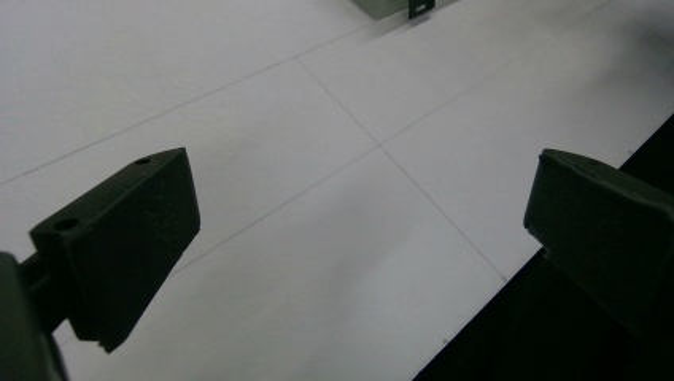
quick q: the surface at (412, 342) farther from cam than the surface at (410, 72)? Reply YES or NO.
NO.
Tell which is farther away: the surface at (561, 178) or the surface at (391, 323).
surface at (391, 323)
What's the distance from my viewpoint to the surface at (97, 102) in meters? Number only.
0.205
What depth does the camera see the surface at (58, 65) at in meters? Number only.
0.214
